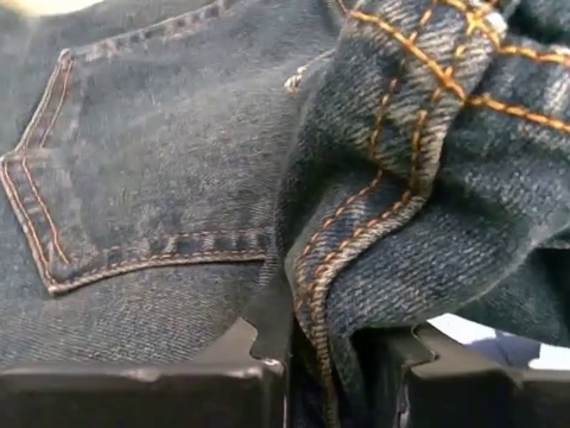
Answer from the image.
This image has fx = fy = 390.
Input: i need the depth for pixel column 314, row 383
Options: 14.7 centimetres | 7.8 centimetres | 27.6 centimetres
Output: 7.8 centimetres
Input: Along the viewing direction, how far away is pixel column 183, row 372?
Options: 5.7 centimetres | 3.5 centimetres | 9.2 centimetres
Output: 3.5 centimetres
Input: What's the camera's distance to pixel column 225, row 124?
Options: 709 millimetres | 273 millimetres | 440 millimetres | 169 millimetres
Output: 169 millimetres
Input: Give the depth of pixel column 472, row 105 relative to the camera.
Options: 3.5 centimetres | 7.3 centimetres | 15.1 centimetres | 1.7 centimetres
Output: 7.3 centimetres
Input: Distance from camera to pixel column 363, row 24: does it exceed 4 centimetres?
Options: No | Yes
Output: Yes
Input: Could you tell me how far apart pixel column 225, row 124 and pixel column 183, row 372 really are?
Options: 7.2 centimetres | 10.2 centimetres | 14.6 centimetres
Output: 14.6 centimetres
